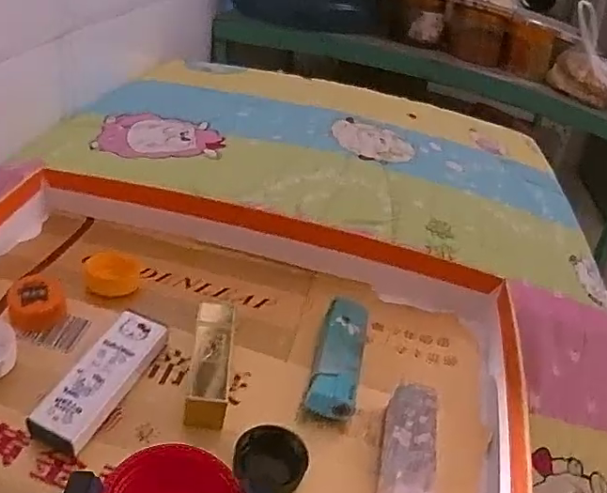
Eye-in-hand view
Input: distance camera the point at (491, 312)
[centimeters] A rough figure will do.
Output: I'd say 33 centimeters.
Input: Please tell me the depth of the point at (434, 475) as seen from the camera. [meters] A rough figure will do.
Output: It's about 0.22 meters away.
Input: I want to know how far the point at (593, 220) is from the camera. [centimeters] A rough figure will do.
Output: About 190 centimeters.
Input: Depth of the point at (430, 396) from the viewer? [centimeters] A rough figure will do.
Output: It's 25 centimeters away.
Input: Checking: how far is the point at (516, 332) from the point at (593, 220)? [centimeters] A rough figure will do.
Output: Close to 187 centimeters.
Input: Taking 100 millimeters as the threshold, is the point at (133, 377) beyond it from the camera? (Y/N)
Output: Y
